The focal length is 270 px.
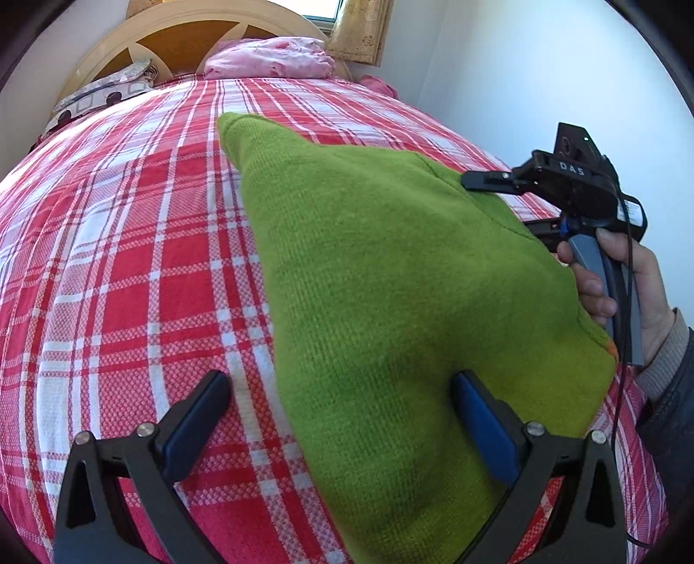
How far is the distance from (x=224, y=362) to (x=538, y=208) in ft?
1.558

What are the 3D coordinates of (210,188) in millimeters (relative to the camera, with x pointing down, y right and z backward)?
(-93, -112, -198)

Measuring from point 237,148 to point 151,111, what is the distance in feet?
1.849

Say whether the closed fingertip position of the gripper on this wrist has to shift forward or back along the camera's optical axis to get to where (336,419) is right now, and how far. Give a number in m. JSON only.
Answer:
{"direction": "back", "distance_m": 0.050}

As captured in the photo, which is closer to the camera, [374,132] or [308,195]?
[308,195]

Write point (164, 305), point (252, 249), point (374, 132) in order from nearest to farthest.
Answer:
point (164, 305), point (252, 249), point (374, 132)

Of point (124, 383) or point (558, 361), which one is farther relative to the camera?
point (558, 361)

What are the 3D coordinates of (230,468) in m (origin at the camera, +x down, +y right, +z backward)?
(0.071, -0.045, -0.086)

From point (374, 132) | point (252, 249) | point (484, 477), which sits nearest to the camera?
point (484, 477)

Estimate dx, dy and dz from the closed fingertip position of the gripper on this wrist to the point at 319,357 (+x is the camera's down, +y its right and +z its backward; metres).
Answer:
(-0.014, -0.006, 0.044)

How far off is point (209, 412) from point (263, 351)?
0.139 feet

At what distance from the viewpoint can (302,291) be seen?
0.095 metres

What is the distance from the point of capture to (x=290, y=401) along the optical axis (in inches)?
3.52

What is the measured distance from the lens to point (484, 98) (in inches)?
43.37

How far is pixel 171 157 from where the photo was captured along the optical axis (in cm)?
21.9

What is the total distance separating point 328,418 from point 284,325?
0.123 feet

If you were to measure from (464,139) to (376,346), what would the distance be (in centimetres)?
64.6

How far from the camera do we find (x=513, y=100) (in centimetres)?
93.1

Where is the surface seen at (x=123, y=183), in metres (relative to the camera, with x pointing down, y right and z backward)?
(-0.116, -0.222, -0.187)

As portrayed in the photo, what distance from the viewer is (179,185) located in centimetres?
19.5

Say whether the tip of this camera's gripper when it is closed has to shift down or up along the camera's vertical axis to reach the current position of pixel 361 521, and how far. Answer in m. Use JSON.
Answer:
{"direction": "down", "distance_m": 0.045}

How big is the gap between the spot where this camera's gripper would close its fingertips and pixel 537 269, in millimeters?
156

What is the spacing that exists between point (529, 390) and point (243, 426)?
150 mm

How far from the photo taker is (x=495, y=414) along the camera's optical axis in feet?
0.248

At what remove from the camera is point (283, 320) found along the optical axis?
0.319 feet

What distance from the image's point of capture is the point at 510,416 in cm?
7.3
